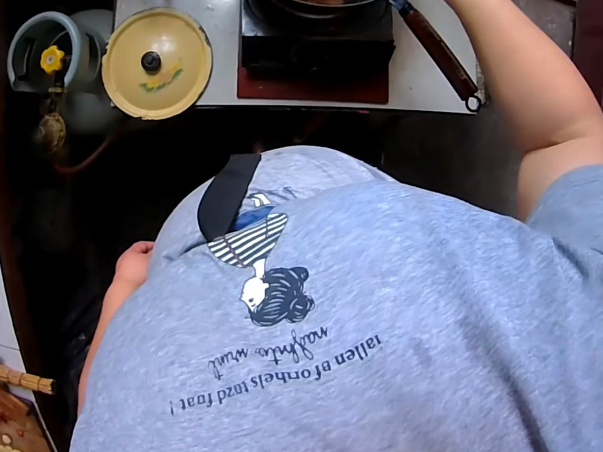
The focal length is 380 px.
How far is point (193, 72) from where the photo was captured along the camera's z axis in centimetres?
69.9

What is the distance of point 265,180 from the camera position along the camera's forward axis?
13.46 inches

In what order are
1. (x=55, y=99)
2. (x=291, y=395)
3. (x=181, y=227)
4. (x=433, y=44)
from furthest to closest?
(x=55, y=99) → (x=433, y=44) → (x=181, y=227) → (x=291, y=395)

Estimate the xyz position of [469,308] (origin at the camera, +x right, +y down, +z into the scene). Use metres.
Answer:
(0.083, 0.043, 0.176)

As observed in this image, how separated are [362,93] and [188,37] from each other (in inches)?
14.60

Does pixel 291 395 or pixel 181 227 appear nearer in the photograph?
pixel 291 395

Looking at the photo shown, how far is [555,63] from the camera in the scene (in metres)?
0.281

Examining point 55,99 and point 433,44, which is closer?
point 433,44

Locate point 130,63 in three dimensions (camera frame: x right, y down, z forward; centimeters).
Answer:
(-34.6, -32.1, 66.9)

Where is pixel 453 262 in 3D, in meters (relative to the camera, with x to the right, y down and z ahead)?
(0.080, 0.021, 0.192)

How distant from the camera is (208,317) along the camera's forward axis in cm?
21.4

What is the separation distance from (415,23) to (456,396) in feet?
1.683

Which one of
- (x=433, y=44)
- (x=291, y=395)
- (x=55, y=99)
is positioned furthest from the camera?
(x=55, y=99)

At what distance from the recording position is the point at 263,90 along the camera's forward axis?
0.712 meters

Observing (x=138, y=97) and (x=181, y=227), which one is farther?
(x=138, y=97)

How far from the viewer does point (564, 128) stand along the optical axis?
0.923 feet

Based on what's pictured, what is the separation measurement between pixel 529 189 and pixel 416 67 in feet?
1.732

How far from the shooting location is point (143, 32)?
652 millimetres

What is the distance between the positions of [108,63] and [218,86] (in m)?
0.249

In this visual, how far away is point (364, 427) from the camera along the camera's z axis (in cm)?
15.8

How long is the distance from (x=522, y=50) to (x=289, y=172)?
25.8cm

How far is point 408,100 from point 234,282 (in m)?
0.662

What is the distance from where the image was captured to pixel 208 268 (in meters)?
0.245
